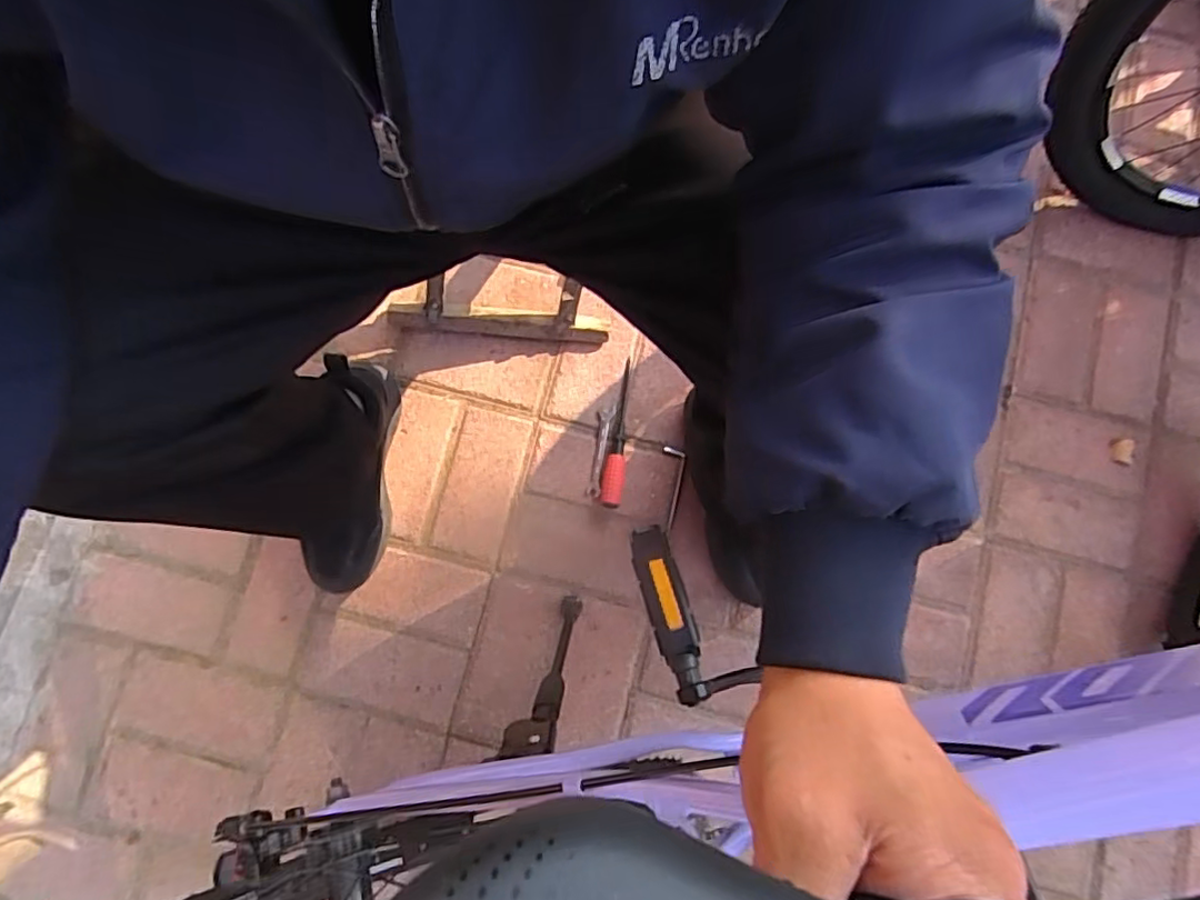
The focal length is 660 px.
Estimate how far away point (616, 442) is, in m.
0.859
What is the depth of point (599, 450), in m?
0.859
